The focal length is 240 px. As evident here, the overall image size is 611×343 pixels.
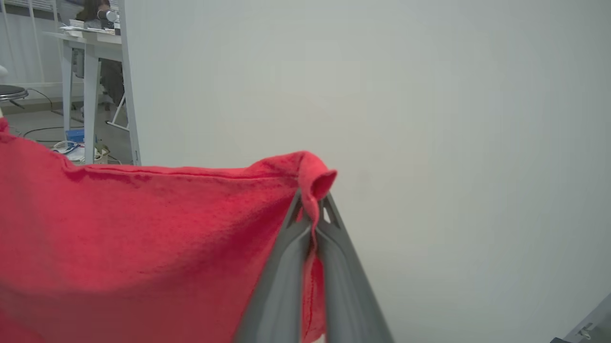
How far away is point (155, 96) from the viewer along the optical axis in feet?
1.930

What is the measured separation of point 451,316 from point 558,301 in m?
0.197

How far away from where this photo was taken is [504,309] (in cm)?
45.6

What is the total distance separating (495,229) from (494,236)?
0.60 inches

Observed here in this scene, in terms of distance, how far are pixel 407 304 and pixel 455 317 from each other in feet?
0.331

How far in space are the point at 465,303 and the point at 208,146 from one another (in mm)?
679

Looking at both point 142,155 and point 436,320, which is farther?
point 142,155

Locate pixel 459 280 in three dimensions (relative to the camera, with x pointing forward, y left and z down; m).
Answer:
(0.468, -0.317, 0.226)

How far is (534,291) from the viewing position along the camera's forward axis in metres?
0.424

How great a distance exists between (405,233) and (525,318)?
30.2 cm

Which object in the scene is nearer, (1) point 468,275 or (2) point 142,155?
(1) point 468,275

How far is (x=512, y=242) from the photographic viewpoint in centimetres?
40.2

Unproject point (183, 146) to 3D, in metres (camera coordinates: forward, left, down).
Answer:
(0.615, 0.318, -0.062)

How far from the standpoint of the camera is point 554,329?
17.13 inches

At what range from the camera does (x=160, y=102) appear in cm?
58.9

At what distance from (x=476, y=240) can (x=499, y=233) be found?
39 millimetres

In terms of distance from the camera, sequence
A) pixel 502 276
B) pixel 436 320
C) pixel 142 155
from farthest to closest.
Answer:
pixel 142 155 > pixel 436 320 > pixel 502 276

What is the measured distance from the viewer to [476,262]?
0.442 m

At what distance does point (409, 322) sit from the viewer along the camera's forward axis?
21.74 inches

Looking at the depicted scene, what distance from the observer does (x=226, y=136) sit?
1.800 ft

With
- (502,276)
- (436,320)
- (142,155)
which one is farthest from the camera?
(142,155)

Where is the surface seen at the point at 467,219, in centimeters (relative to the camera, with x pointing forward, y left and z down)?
(41.4, -29.3, 8.9)
